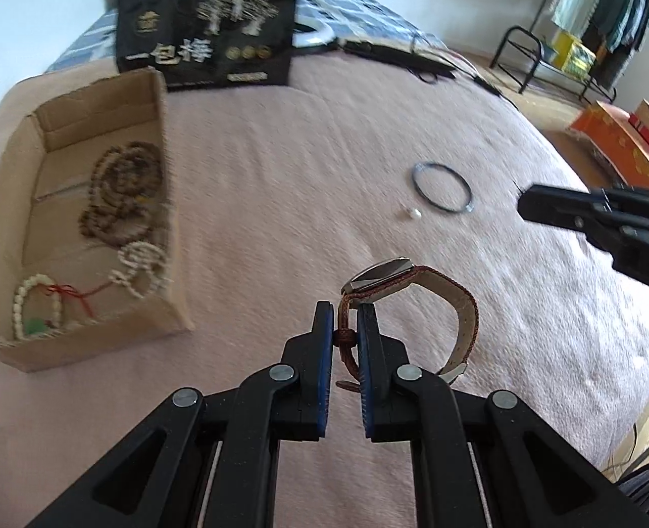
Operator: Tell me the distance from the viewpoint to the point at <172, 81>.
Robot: From the viewpoint of this photo, the point at <172, 81> is 30.9 cm away.
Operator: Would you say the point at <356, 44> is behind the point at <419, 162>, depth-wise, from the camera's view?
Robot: Yes.
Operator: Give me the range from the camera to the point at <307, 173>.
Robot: Relative to the camera, the point at <307, 173> sits at a depth of 27.7 cm.
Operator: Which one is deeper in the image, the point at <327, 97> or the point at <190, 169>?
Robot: Checking the point at <190, 169> against the point at <327, 97>, the farther from the camera turns out to be the point at <327, 97>.
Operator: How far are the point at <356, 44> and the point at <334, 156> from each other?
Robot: Straight-line distance, the point at <356, 44> to the point at <334, 156>: 30.4 cm.
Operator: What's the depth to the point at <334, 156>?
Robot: Along the camera's viewing axis, the point at <334, 156> is 29.7 cm out.
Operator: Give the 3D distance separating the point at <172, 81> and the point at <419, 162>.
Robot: The Euclidean distance from the point at <172, 81> to the point at <419, 162> measures 32.0 cm.
